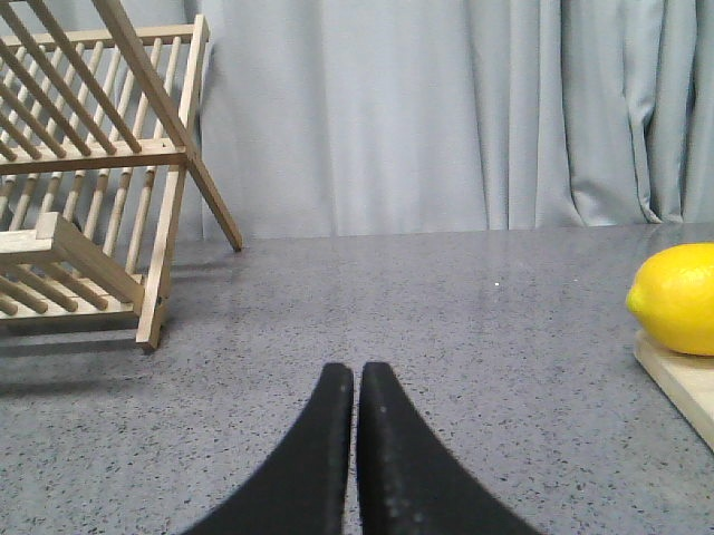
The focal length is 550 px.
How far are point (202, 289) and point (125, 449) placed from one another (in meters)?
0.26

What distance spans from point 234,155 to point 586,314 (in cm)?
45.9

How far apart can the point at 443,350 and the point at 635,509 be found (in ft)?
0.56

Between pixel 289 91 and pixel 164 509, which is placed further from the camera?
pixel 289 91

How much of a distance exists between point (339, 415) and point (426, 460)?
0.02 meters

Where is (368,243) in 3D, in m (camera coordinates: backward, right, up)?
(-0.683, 0.014, 0.002)

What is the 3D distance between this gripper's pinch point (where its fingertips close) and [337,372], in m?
0.01

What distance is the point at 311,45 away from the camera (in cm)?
67.8

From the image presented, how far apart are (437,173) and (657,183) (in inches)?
10.32

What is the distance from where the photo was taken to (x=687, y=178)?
67.1 centimetres

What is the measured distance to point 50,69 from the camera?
404 mm

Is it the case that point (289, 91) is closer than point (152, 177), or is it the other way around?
point (152, 177)

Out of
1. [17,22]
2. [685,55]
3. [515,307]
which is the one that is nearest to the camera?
[17,22]

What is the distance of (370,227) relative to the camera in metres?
0.73

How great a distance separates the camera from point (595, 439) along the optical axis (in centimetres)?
28.6

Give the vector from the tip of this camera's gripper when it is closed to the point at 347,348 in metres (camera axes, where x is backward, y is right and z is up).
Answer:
(-0.291, -0.007, -0.044)

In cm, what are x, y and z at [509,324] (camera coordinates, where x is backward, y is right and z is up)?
(-42.8, 11.8, -6.2)

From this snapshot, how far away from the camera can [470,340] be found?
407 mm

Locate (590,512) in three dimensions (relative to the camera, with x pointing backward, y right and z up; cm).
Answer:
(-24.1, 10.1, -11.6)

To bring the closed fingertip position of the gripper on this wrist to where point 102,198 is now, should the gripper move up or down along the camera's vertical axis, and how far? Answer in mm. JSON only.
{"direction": "up", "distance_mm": 74}

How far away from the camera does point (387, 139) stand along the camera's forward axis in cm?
69.8

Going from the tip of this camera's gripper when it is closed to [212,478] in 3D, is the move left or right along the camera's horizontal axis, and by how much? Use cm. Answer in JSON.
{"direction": "left", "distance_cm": 7.3}

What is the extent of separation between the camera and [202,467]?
288 mm

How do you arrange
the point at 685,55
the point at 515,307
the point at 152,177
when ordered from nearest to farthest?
the point at 515,307
the point at 152,177
the point at 685,55

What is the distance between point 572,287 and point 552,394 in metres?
0.19

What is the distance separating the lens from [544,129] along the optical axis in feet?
2.15

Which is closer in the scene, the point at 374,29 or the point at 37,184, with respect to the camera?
the point at 37,184
